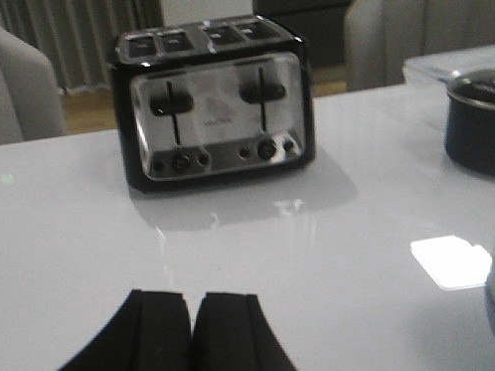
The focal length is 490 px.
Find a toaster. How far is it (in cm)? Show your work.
Location: (212, 93)
Opposite edges: (116, 114), (309, 87)
Span in pixels = √((309 - 116)² + (114 - 87)²) = 195 px
Physical span ≈ 24.6 cm
Distance from the camera = focal length · physical span / span in pixels = 490 · 24.6 / 195 = 61.8 cm
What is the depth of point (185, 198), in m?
0.66
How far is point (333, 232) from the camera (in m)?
0.55
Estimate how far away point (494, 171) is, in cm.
61.0
